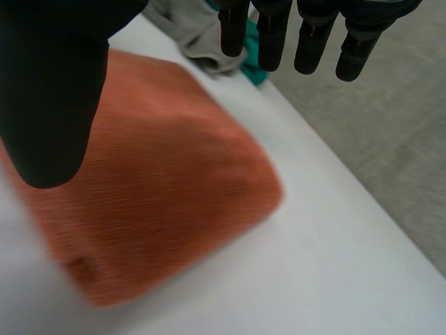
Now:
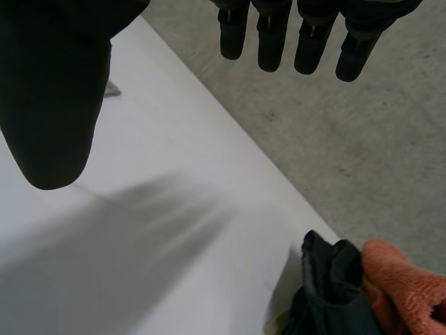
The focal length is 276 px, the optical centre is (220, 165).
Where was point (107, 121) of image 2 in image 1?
[328, 303]
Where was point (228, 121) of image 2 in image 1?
[398, 235]
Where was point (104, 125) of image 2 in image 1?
[329, 312]
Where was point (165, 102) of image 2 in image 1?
[352, 237]
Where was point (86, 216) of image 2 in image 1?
out of view
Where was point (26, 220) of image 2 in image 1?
out of view
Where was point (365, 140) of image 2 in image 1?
out of view
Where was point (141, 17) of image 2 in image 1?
[292, 108]
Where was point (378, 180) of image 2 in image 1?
out of view
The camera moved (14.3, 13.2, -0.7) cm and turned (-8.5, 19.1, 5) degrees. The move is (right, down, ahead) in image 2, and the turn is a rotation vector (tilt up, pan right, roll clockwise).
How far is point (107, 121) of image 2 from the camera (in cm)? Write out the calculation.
In image 1: (328, 303)
Lens distortion: small
Corrected for the turn = (328, 303) rotated by (8.5, -19.1, -5) degrees = (236, 242)
Shift in x = 236 - 107 = 129 px
Pixels from centre = 236 - 220 = 16 px
Depth = (focal length × move right - pixels from centre × move ahead) / shift = (276 × 14.3 - 16 × (-0.7)) / 129 = (3946.8 - (-11.2)) / 129 = 3958 / 129 = 30.7 cm
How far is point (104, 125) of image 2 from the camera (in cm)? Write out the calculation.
In image 1: (329, 312)
Lens distortion: small
Corrected for the turn = (329, 312) rotated by (8.5, -19.1, -5) degrees = (237, 250)
Shift in x = 237 - 104 = 133 px
Pixels from centre = 237 - 220 = 17 px
Depth = (focal length × move right - pixels from centre × move ahead) / shift = (276 × 14.3 - 17 × (-0.7)) / 133 = (3946.8 - (-11.9)) / 133 = 3958.7 / 133 = 29.8 cm
